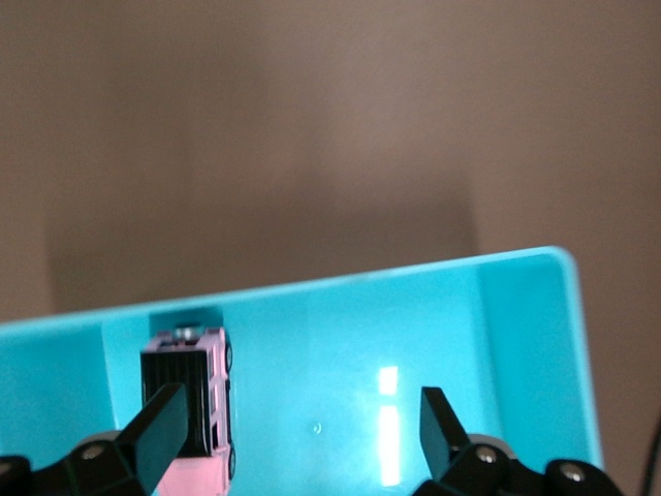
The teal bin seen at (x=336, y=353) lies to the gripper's right.
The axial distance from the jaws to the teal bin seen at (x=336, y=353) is 6 in.
